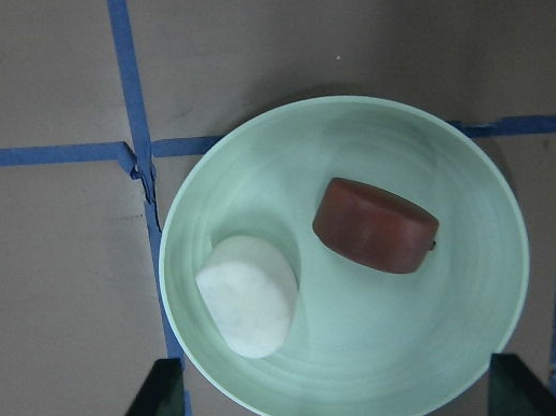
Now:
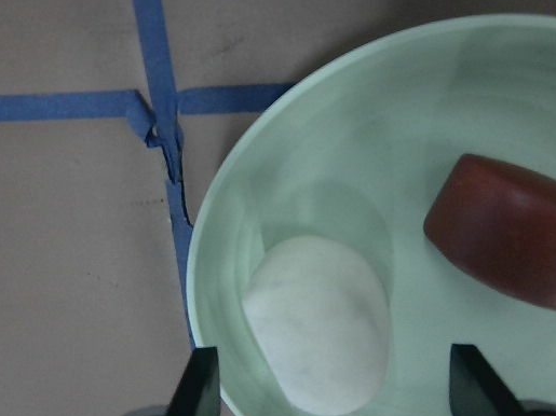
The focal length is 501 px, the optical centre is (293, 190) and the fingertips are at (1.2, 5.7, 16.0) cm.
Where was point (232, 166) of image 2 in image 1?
[186, 189]
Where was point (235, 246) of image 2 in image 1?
[192, 245]
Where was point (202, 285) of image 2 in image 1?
[169, 271]
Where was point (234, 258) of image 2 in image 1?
[191, 253]
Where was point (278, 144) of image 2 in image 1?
[216, 174]
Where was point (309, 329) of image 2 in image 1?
[238, 292]
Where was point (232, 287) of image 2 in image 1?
[190, 274]
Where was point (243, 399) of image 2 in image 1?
[198, 350]
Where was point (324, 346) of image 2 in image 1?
[249, 304]
